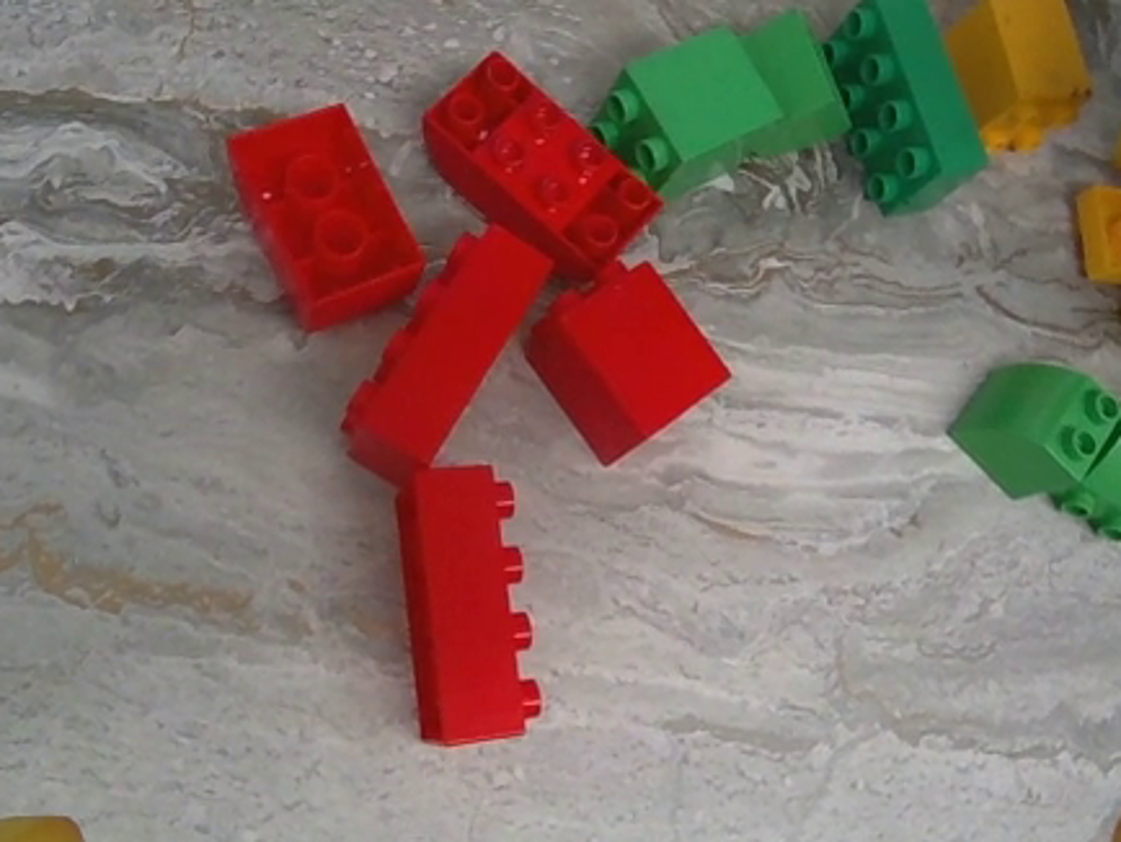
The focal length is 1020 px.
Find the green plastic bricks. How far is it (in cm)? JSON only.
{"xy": [894, 99], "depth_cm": 31.2}
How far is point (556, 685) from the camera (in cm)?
26.7
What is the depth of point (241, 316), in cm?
26.1
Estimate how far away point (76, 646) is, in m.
0.234
